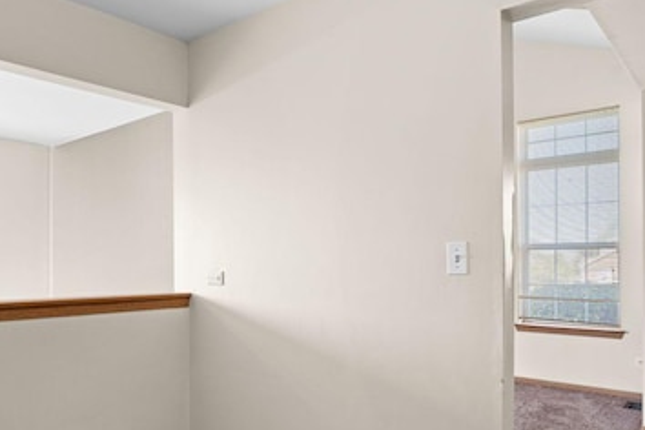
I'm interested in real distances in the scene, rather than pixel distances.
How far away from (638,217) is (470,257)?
4.07 meters

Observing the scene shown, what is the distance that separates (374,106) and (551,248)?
4183 millimetres

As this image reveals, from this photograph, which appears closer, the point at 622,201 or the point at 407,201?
the point at 407,201

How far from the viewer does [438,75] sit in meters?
2.30

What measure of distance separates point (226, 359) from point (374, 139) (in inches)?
55.4

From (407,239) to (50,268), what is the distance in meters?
4.63

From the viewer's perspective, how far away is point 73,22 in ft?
8.68

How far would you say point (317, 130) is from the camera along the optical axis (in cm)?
262

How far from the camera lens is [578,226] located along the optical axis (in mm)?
5835

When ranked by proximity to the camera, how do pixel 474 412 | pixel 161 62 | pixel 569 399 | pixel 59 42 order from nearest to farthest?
pixel 474 412 < pixel 59 42 < pixel 161 62 < pixel 569 399

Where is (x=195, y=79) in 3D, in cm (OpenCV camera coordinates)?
(-76, -79, 319)

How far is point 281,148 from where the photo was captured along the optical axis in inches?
108

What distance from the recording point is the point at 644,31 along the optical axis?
11.5ft

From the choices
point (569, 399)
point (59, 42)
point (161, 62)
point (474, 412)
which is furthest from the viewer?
point (569, 399)

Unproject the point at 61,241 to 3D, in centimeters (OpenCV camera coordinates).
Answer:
(-283, 28, 545)

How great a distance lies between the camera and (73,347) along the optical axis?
2434 millimetres

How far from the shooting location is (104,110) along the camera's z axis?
4.38 m

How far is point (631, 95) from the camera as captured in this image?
5.64 metres

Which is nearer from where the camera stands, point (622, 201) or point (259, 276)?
point (259, 276)

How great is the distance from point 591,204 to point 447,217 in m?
4.13

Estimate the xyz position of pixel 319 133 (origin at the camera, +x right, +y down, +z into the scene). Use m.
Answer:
(-0.03, -0.37, 2.61)

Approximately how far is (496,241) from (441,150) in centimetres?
42
